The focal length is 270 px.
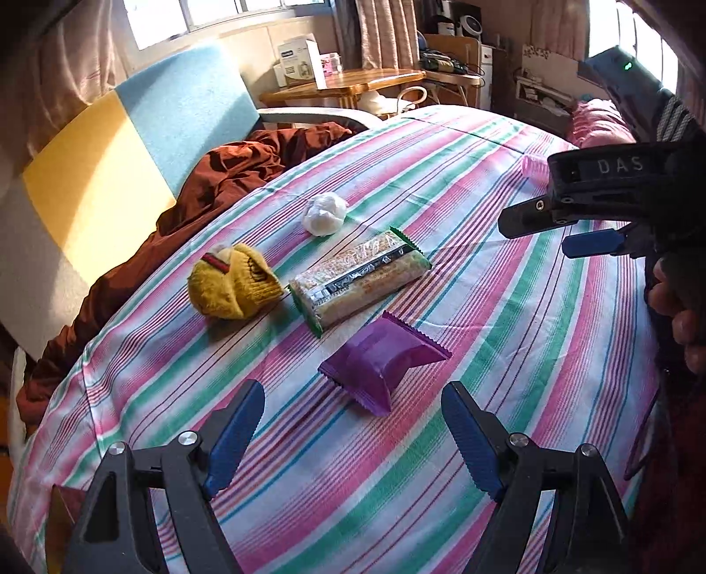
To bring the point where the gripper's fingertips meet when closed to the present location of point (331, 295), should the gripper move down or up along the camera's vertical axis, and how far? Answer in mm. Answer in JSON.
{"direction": "up", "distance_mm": 44}

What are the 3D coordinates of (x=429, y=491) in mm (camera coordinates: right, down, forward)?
(44, 104, 124)

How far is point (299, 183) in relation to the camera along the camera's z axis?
0.324 metres

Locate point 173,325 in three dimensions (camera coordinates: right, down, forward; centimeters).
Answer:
(-17.1, 1.6, 22.0)

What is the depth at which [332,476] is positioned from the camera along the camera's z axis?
0.138 metres

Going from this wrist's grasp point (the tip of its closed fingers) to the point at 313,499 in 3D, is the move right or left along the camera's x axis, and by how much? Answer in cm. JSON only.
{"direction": "left", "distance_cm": 2.2}

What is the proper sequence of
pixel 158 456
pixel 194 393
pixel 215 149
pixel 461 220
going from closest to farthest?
1. pixel 158 456
2. pixel 194 393
3. pixel 461 220
4. pixel 215 149

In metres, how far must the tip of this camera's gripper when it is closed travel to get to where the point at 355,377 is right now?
0.019

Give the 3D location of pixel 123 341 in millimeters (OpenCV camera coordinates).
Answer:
(-246, 35, 214)

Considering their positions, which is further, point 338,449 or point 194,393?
point 194,393

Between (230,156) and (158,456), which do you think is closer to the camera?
(158,456)

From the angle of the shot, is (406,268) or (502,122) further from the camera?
(502,122)

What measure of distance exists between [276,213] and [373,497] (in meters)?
0.293

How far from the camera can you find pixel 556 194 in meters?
0.079

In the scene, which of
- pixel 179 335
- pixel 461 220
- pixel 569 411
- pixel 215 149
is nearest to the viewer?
pixel 569 411

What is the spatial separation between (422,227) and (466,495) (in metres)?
0.227

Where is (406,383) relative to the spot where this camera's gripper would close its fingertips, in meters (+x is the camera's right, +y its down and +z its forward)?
(0.035, 0.013, 0.036)

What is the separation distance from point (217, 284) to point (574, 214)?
22.7 centimetres

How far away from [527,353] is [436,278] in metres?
0.094

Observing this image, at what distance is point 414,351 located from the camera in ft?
0.480

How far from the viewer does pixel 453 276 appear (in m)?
0.210

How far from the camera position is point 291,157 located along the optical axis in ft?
1.677

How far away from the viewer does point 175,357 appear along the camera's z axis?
19.9 centimetres

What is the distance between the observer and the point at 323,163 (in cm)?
35.0

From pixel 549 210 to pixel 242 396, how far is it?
6.31 inches

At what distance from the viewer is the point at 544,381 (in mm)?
146

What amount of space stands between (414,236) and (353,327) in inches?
4.30
